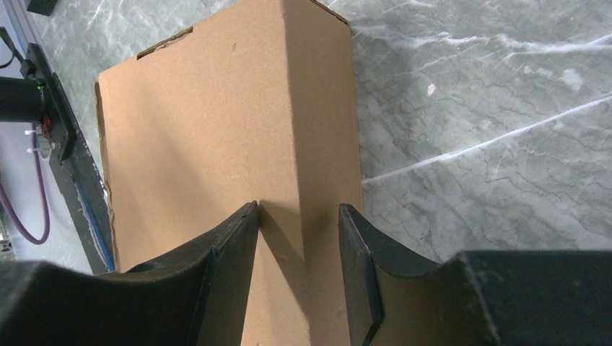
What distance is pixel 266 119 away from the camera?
0.449 feet

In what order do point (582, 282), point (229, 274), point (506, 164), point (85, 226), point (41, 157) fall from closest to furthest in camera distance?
point (582, 282), point (229, 274), point (506, 164), point (85, 226), point (41, 157)

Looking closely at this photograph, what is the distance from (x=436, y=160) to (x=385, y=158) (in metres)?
0.027

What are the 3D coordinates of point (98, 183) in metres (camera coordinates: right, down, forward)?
(-0.274, 0.015, 0.399)

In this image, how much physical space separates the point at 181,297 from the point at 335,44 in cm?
13.8

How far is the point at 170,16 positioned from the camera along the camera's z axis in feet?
0.907

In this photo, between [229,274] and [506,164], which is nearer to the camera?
[229,274]

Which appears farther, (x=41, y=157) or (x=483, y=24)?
(x=41, y=157)

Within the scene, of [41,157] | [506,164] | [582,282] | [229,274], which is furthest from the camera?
[41,157]

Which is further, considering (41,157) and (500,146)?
(41,157)

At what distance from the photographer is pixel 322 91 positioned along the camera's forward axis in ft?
0.484

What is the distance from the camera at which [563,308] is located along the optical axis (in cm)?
3.0

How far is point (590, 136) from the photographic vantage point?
0.399 ft

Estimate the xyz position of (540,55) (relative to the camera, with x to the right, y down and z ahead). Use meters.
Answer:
(0.095, -0.048, 0.128)

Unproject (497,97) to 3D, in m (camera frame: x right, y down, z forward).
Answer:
(0.083, -0.033, 0.139)

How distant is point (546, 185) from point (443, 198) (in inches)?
1.67

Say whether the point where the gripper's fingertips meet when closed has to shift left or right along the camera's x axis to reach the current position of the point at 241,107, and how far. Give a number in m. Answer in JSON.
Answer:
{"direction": "left", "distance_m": 0.027}

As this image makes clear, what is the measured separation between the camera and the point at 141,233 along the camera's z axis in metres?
0.213

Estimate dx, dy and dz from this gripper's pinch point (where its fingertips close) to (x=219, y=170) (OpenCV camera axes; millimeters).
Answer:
(-41, -19, 9)

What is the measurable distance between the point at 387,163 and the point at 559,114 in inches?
3.03

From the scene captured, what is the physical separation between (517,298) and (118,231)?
262 millimetres

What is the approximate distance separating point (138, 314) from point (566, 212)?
154 millimetres

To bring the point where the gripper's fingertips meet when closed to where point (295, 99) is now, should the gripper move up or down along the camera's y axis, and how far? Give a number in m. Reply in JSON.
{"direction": "up", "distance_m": 0.049}

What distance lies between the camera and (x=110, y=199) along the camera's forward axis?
9.29 inches

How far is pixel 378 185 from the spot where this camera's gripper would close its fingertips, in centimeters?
5.2

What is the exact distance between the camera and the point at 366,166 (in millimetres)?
179

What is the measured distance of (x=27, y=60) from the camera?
484 mm
